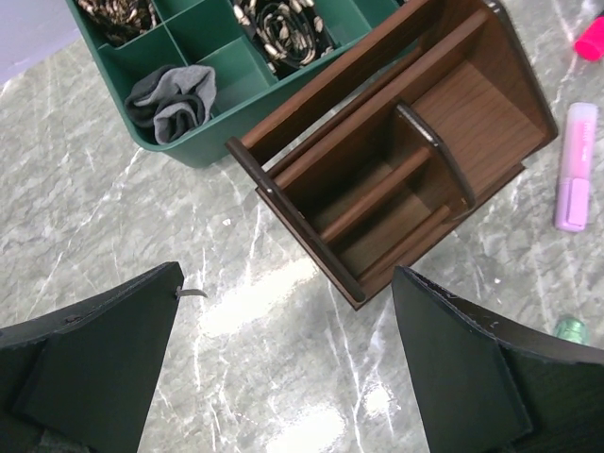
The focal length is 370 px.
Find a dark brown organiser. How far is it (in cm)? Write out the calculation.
Pixel: (428, 142)
Edge pixels: (288, 229), (519, 43)
Apparent size = sqrt((519 - 288)^2 + (229 - 43)^2) = 297 px
Real size: about 18.8 cm
Depth = focal length * real size / apparent size = 370 * 18.8 / 297 = 23.4 cm
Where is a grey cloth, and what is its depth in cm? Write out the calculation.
Pixel: (171, 101)
Edge pixels: (134, 123), (214, 77)
Apparent size = sqrt((214 - 134)^2 + (123 - 77)^2) = 92 px
Real size: about 7.5 cm
Depth = focal length * real size / apparent size = 370 * 7.5 / 92 = 30.2 cm
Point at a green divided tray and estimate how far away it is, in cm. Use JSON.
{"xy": [198, 32], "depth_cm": 35.2}
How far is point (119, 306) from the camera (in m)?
0.100
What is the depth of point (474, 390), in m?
0.079
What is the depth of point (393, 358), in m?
0.330
